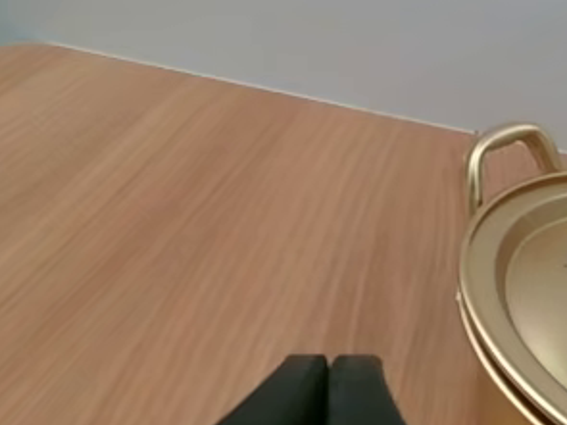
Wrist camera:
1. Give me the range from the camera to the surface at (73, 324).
31.9 centimeters
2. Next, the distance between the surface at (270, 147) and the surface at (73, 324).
17.0 centimeters
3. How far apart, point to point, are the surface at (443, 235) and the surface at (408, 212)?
2.5 centimeters
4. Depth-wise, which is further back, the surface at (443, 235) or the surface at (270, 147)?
The surface at (270, 147)
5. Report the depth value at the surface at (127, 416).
28.1 centimeters
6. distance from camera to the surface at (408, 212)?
39.8 centimeters
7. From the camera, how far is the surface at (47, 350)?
30.6 centimeters
